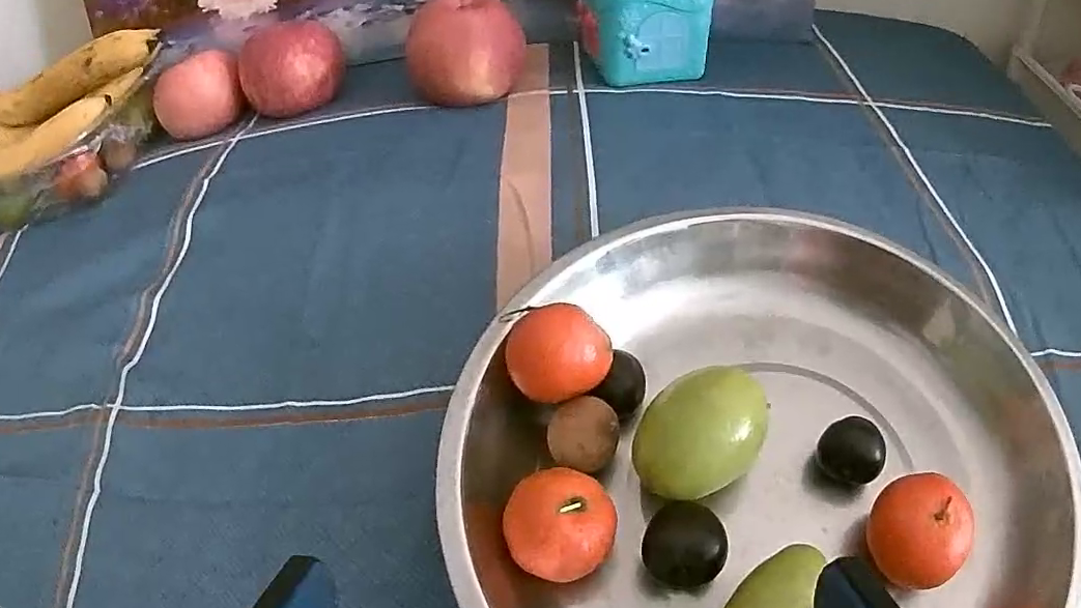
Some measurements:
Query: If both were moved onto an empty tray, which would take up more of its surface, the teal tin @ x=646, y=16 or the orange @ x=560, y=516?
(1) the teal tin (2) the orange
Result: (1) the teal tin
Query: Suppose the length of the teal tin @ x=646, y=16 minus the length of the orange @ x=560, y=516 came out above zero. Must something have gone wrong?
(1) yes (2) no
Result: (2) no
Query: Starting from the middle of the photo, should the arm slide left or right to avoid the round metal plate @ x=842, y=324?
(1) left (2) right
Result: (1) left
